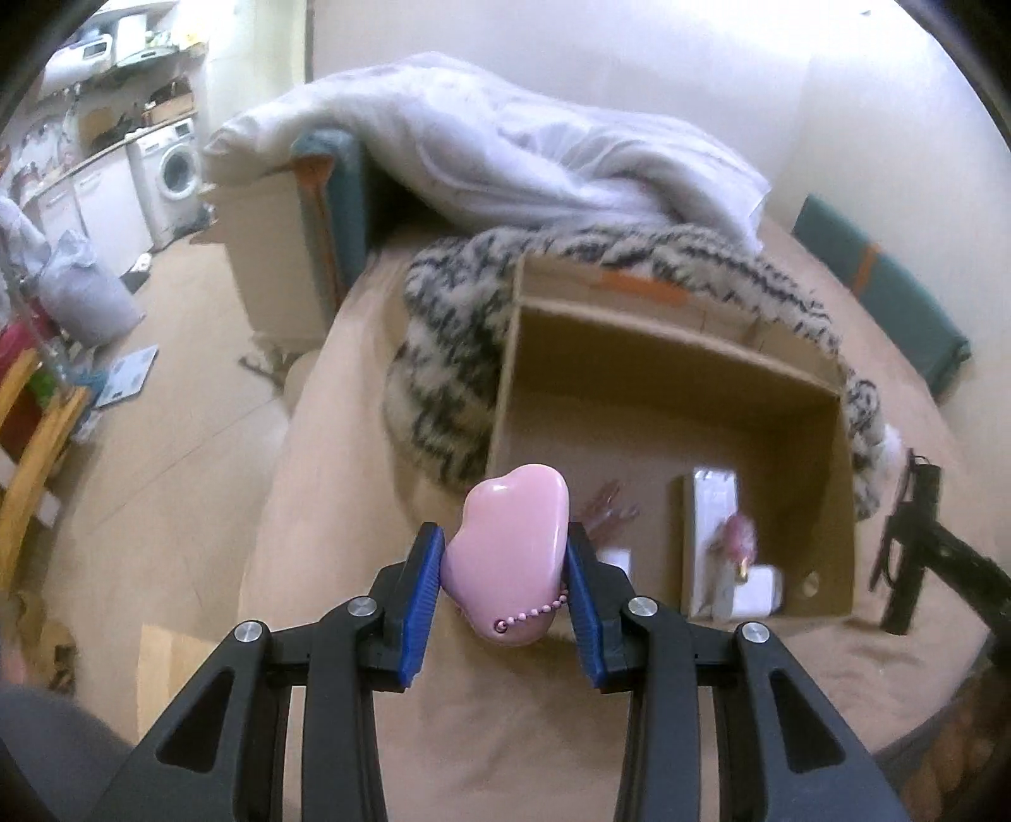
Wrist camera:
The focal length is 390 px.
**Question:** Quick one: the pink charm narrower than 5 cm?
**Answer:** yep

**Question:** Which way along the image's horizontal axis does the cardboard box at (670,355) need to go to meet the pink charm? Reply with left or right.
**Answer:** left

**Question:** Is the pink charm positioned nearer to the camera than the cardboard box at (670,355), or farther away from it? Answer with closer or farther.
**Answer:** closer

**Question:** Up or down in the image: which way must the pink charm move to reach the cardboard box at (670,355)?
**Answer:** up

